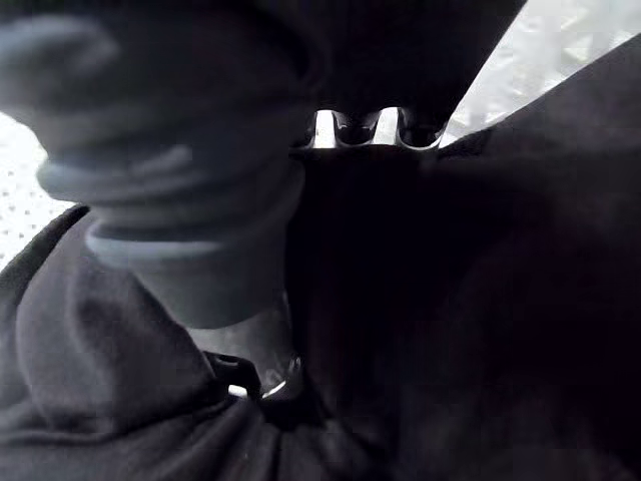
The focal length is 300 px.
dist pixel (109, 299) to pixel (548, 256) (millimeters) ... 127
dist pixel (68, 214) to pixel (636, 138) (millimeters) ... 201
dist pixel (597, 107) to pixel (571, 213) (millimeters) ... 60
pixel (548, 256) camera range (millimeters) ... 93
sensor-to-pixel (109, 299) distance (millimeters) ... 80
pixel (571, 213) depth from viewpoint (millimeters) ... 96
